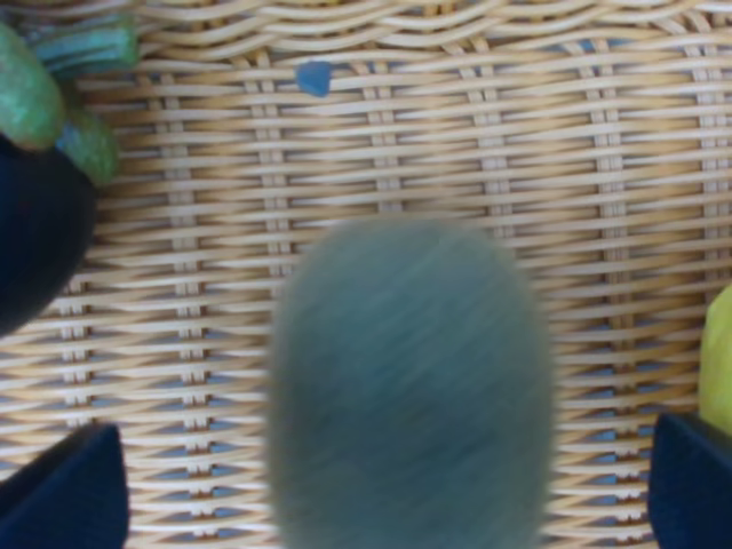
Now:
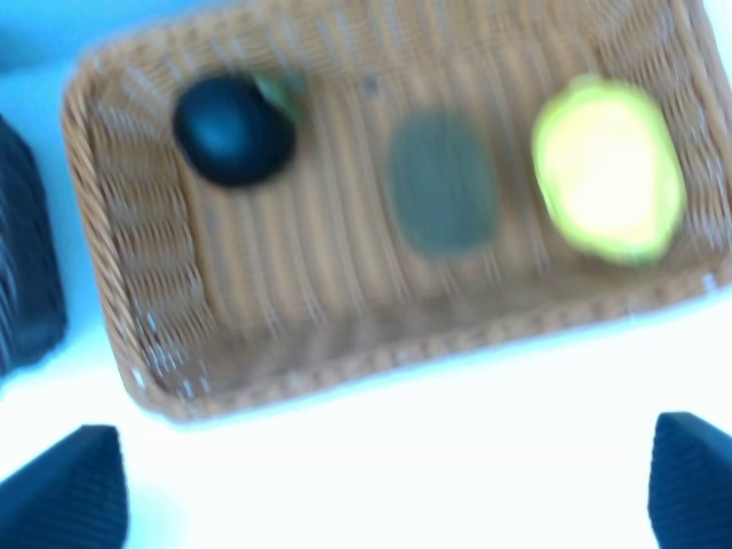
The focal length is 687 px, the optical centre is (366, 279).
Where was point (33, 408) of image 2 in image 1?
out of view
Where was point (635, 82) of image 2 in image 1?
out of view
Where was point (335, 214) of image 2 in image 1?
[246, 366]
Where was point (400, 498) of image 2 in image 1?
out of view
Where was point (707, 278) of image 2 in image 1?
out of view
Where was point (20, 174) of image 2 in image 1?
out of view
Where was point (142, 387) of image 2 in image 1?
out of view
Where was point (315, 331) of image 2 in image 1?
out of view
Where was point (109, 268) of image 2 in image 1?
out of view
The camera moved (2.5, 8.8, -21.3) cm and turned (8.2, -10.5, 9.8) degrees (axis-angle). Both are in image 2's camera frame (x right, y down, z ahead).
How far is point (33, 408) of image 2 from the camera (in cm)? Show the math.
In image 1: out of view, so can't triangulate
Depth ≈ 39.7 cm
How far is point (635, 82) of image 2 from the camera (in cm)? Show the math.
In image 1: out of view, so can't triangulate
Depth ≈ 36.0 cm
